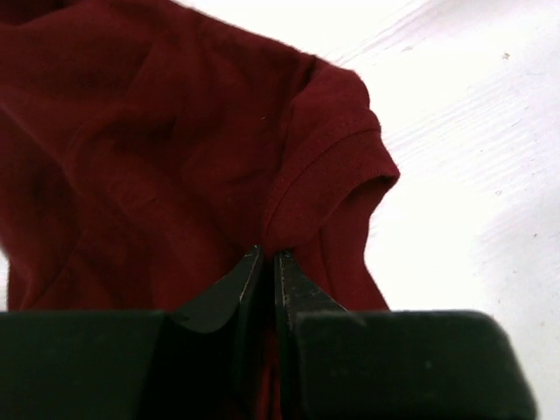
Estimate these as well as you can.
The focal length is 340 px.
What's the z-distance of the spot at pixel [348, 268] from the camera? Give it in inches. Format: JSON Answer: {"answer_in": 6.5}
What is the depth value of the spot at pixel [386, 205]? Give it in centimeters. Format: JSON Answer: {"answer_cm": 17.0}
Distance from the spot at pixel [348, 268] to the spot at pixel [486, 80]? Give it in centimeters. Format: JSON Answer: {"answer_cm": 11.0}
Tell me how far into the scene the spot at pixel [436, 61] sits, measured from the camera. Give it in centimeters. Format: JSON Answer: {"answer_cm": 16.0}
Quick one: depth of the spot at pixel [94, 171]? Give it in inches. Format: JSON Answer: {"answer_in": 5.8}
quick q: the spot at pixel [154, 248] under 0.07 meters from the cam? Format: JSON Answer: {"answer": false}
